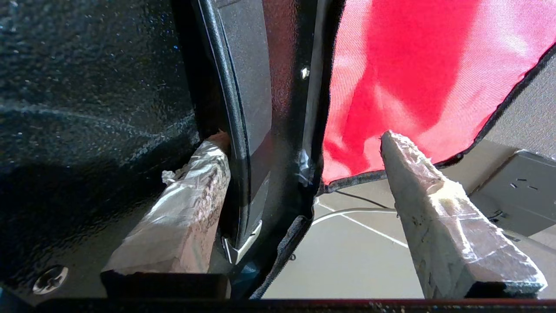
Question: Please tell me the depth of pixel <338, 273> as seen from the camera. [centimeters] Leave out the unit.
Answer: 61.4

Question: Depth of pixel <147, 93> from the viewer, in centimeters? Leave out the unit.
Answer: 11.0

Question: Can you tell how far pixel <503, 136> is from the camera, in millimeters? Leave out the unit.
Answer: 327

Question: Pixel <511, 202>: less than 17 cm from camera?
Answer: Nope.

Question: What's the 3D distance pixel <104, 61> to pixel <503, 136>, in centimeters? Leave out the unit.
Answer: 40.1

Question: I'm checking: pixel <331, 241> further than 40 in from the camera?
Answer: Nope.

